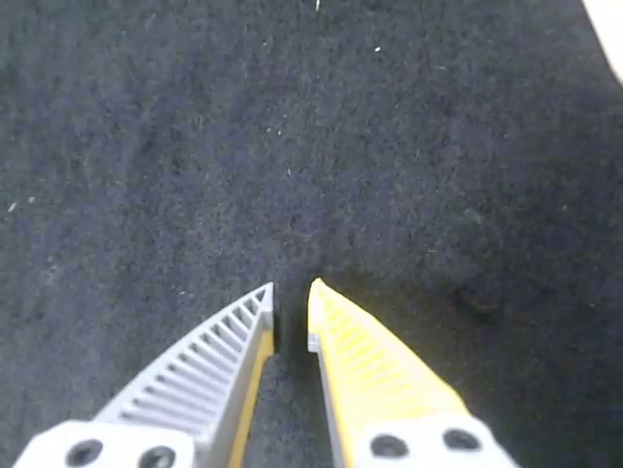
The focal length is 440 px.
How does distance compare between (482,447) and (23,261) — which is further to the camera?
(23,261)

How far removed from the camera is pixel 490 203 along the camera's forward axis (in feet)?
0.44

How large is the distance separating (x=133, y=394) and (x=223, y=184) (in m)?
0.07

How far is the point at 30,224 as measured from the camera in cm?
14.6

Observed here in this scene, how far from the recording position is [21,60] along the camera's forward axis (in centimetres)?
15.2

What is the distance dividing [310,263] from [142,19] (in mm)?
100

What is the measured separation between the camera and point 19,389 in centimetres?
14.0

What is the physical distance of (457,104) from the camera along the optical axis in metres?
0.14

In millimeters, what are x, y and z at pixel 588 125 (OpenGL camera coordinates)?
(87, 31, -135)

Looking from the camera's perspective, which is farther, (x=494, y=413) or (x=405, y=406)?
(x=494, y=413)

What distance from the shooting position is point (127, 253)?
14.2 cm

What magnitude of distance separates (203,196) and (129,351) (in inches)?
2.11

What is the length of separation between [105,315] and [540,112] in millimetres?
149

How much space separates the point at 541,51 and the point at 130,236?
0.466 ft

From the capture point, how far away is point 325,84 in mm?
143

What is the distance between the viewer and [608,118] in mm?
135

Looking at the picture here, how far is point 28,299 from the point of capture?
0.14 metres

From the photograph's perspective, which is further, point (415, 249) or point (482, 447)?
point (415, 249)

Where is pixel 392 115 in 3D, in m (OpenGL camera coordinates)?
(0.029, 0.036, -0.140)

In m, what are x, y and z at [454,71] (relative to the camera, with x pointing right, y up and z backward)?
(0.048, 0.049, -0.140)

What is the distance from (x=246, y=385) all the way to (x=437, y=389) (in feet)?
0.13
